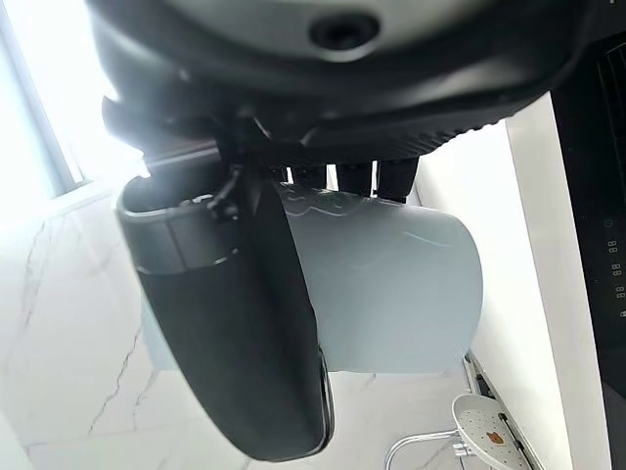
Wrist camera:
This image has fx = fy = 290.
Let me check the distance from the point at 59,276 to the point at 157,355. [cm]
around 114.4 cm
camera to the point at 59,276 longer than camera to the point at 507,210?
yes
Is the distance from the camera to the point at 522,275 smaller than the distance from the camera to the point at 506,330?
yes
